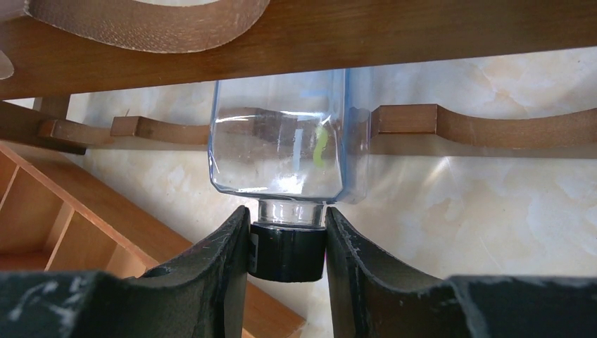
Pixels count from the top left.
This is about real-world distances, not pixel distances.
The direct distance between the spot at pixel 159,237 and the spot at pixel 255,158 works out to 13.7 centimeters.
In this image, the depth of the spot at pixel 107,151 is roughly 28.0 centimeters.
The camera sees the spot at pixel 32,80 at a depth of 10.8 centimeters.
The distance between the camera and the spot at pixel 159,237 comes out to 21.4 centimeters.
The distance between the camera and the spot at pixel 255,158 comes out to 11.7 centimeters.
As for the spot at pixel 409,72 and the spot at pixel 236,63, the farther away is the spot at pixel 409,72.
As the crow flies, the spot at pixel 236,63 to the spot at pixel 107,151 is 25.7 centimeters.
The depth of the spot at pixel 464,229 is 16.4 centimeters.
